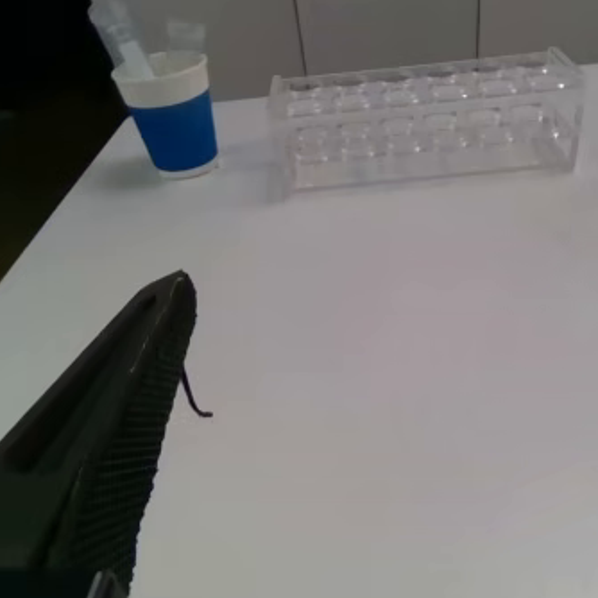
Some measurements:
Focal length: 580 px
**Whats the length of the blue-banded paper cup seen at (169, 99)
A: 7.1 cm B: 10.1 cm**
B

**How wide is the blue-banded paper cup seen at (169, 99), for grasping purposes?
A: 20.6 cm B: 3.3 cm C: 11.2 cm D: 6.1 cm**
D

